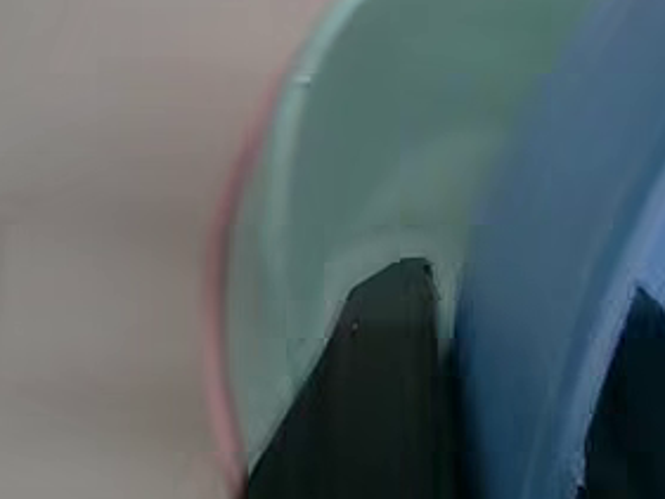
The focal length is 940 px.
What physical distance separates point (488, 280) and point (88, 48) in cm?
12.8

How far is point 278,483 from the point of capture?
0.066 m

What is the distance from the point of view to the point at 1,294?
0.169 meters

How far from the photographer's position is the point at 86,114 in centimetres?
17.9

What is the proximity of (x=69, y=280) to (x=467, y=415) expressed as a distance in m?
0.116

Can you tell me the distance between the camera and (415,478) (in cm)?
6.3

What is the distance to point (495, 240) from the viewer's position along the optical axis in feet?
0.257

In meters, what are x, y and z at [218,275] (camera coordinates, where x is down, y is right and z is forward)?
(0.005, -0.021, 0.177)

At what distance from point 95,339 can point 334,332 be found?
105 millimetres

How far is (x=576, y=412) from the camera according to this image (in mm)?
60

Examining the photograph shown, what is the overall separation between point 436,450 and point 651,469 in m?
0.014

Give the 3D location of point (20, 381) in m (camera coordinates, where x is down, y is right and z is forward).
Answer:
(0.023, -0.054, 0.168)

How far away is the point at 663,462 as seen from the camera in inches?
2.40

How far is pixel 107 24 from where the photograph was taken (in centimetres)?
18.4

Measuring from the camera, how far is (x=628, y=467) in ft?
0.206

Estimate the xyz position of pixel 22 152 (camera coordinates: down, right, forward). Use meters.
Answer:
(-0.018, -0.057, 0.175)

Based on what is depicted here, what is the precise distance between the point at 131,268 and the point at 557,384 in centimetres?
12.6
